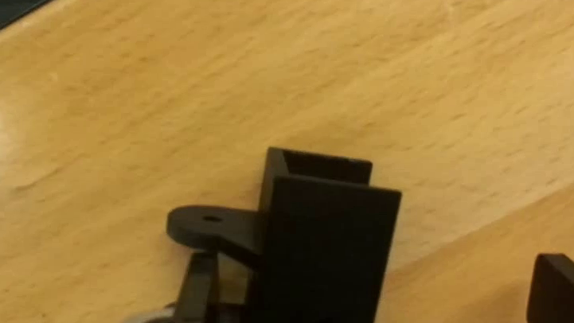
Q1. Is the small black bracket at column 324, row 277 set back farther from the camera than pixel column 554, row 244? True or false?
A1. false

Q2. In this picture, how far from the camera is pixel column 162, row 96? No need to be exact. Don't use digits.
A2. sixteen centimetres

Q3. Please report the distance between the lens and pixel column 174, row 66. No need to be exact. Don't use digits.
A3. sixteen centimetres

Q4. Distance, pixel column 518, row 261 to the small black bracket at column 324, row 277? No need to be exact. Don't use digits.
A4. seven centimetres

